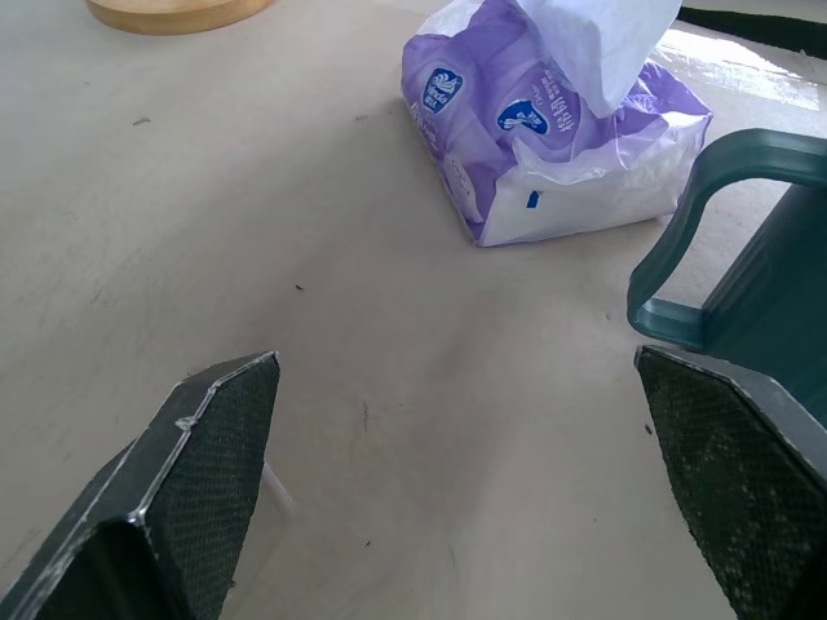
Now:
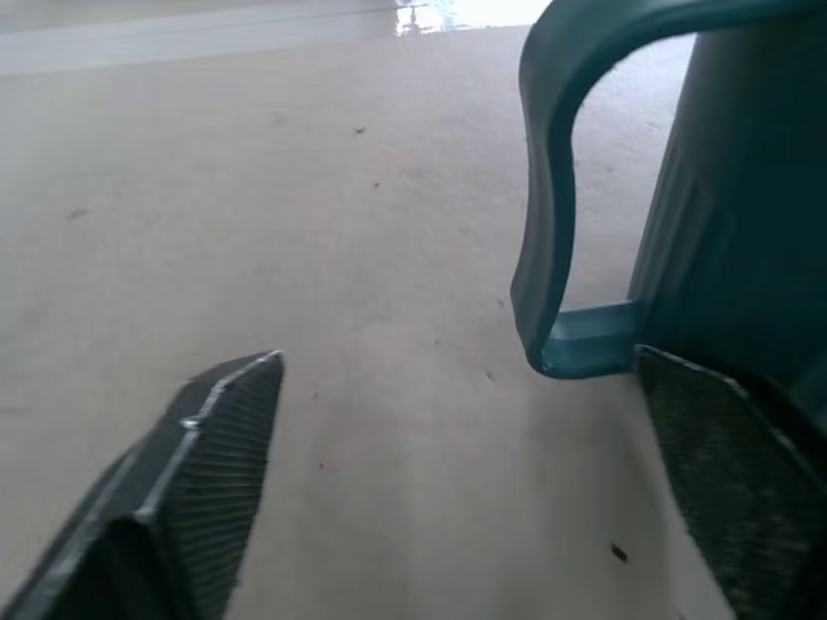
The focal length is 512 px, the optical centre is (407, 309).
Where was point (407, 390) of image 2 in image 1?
[554, 304]
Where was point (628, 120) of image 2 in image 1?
[769, 195]
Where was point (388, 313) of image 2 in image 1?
[555, 257]
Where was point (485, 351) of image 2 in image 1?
[608, 302]
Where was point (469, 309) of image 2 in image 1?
[607, 274]
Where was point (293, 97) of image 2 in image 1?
hidden
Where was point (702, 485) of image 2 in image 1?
on the gripper
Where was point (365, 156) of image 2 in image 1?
hidden
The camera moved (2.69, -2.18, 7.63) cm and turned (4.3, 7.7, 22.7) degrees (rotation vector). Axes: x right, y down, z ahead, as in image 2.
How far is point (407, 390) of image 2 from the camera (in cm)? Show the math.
In image 1: (554, 304)
Lens distortion: small
With the camera's turn undone = (554, 304) rotated by (-4.3, -7.7, -22.7) degrees = (478, 300)
Shift in y = 300 - 390 = -90 px
Pixels from centre = 300 - 309 = -9 px
Depth = (focal length * move down - pixels from centre * move ahead) / shift = (512 * (-2.18) - (-9) * 7.63) / (-90) = (-1116.16 - (-68.67)) / (-90) = -1047.49 / (-90) = 11.6 cm
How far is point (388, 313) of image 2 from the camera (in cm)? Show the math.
In image 1: (555, 257)
Lens distortion: small
With the camera's turn undone = (555, 257) rotated by (-4.3, -7.7, -22.7) degrees = (461, 258)
Shift in x = 461 - 388 = 73 px
Pixels from centre = 461 - 407 = 54 px
Depth = (focal length * move right - pixels from centre * move ahead) / shift = (512 * 2.69 - 54 * 7.63) / 73 = (1377.28 - 412.02) / 73 = 965.26 / 73 = 13.2 cm
